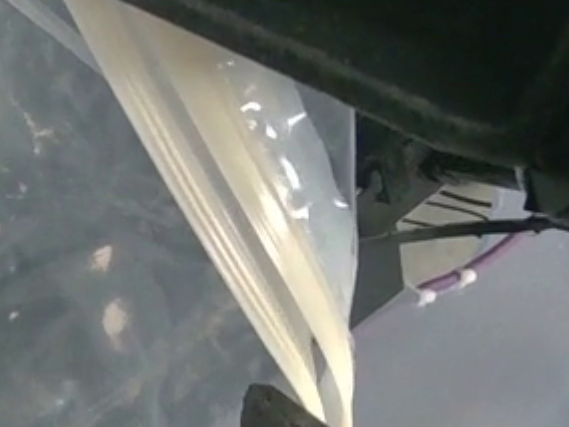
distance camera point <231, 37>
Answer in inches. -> Approximately 3.3 inches
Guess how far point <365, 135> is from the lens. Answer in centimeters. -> Approximately 46.1 centimeters
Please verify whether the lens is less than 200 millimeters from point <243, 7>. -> Yes
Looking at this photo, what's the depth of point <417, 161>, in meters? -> Approximately 0.489 meters
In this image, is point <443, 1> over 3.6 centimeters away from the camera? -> Yes
